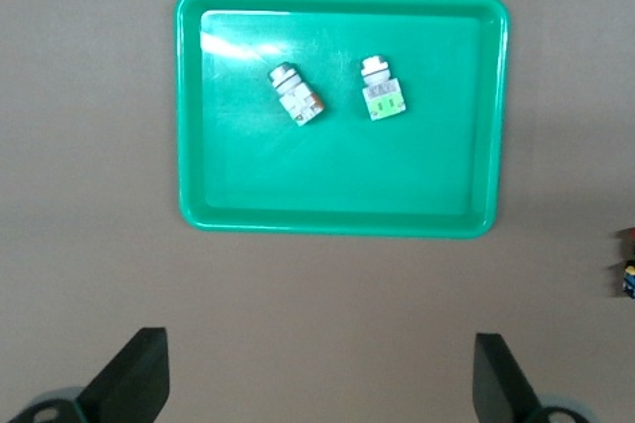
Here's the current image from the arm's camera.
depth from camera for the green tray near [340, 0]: 0.523 m
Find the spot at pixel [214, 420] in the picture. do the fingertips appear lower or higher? higher
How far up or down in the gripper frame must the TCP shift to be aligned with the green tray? 0.197 m up
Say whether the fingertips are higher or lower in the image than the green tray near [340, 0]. lower
